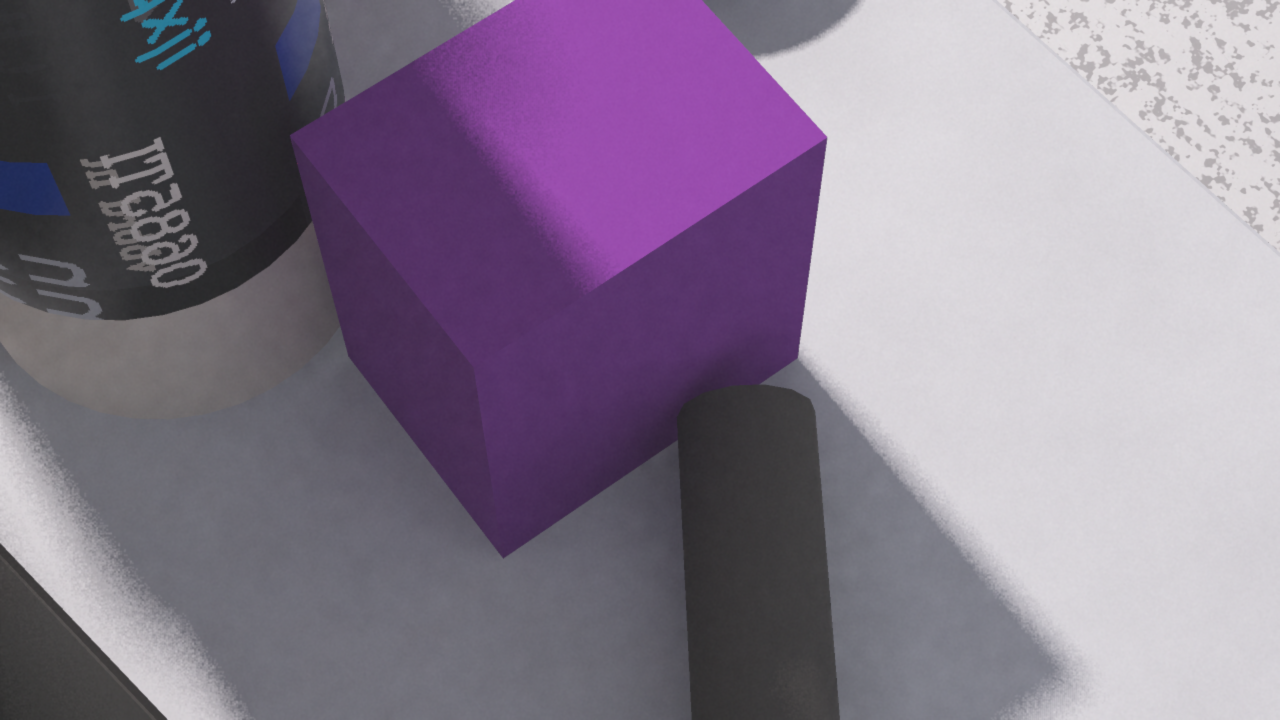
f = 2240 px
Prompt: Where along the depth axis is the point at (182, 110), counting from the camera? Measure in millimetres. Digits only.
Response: 336

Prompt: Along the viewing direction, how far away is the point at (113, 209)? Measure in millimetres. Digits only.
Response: 351

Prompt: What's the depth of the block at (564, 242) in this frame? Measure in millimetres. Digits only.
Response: 345

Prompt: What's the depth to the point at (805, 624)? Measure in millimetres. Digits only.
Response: 375

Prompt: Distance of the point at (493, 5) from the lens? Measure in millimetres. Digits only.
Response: 460

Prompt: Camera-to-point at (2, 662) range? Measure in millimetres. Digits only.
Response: 388

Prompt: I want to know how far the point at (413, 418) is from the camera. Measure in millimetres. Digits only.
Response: 402

